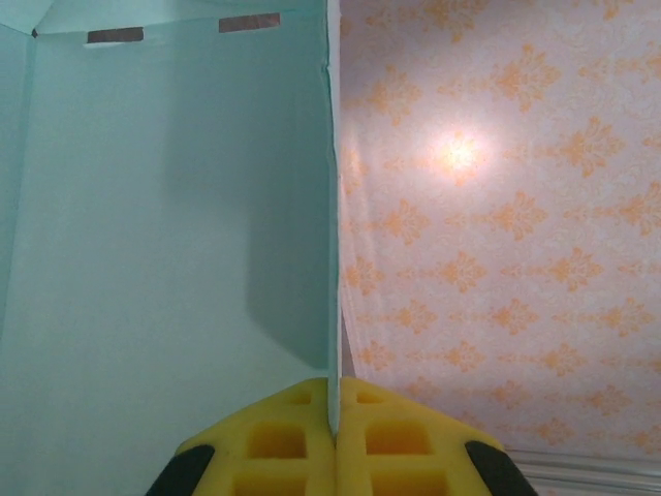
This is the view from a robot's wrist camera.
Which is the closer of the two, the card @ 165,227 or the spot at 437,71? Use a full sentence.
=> Measured from the camera, the closer of the card @ 165,227 and the spot at 437,71 is the card @ 165,227.
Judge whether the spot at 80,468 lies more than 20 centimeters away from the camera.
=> No.
